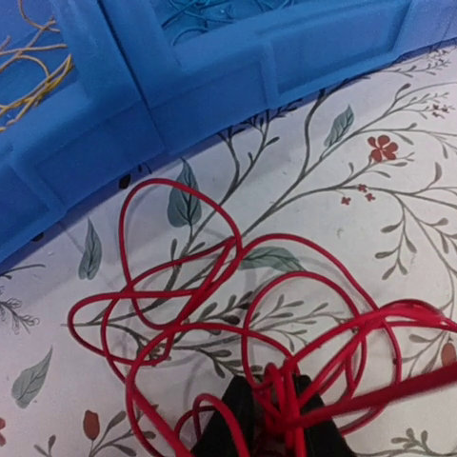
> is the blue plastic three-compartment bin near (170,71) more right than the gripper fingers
no
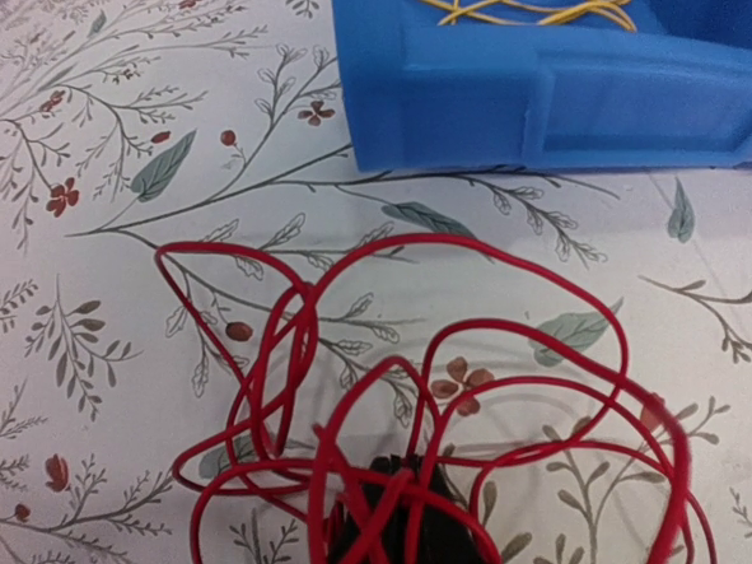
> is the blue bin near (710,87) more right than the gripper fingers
yes
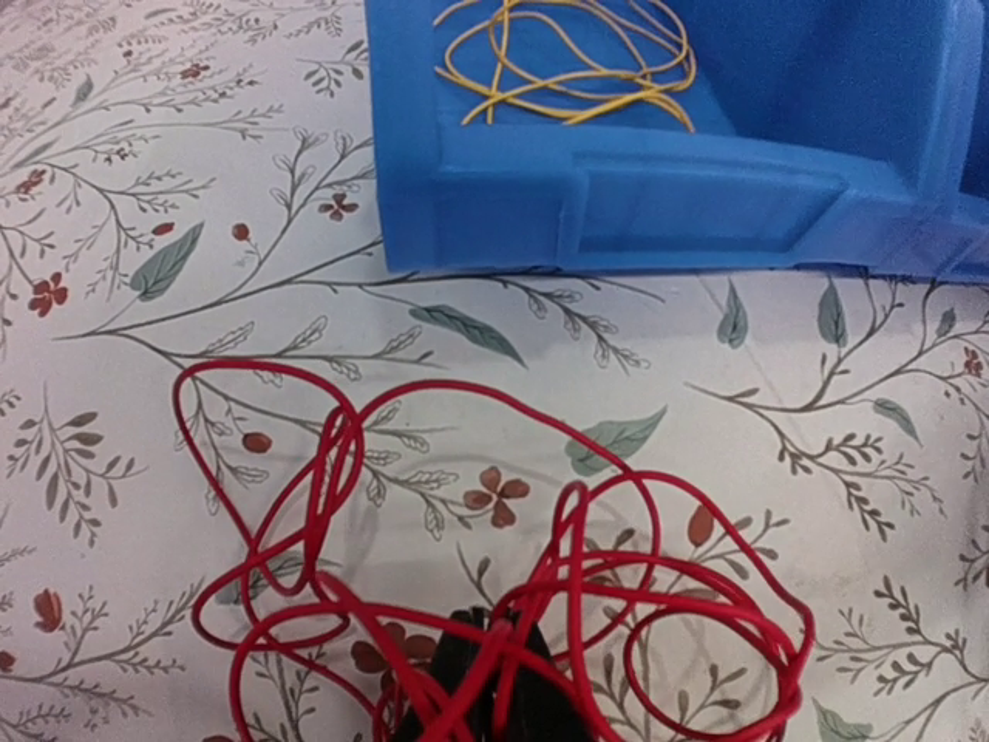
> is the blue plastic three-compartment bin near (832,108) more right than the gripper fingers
yes
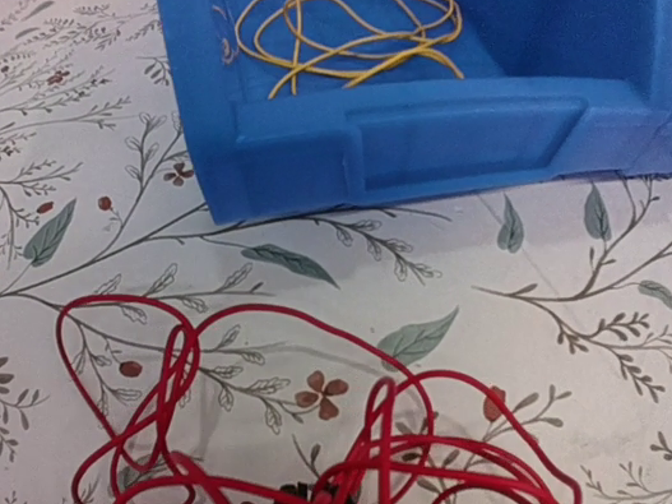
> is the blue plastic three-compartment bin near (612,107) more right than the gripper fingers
yes
